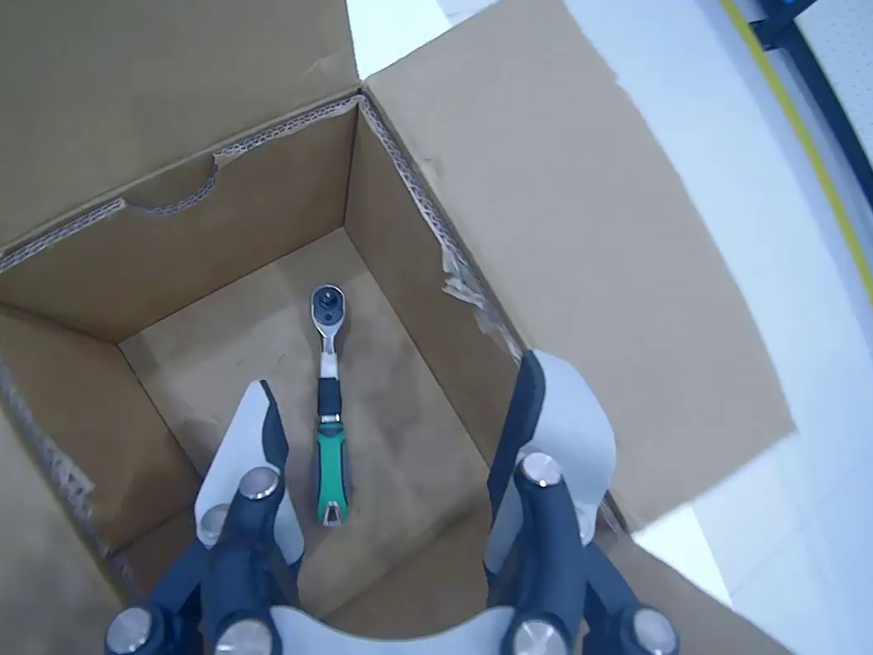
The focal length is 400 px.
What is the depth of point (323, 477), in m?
0.318
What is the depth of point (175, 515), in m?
0.251
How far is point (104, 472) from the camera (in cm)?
20.3
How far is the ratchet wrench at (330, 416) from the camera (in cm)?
32.8
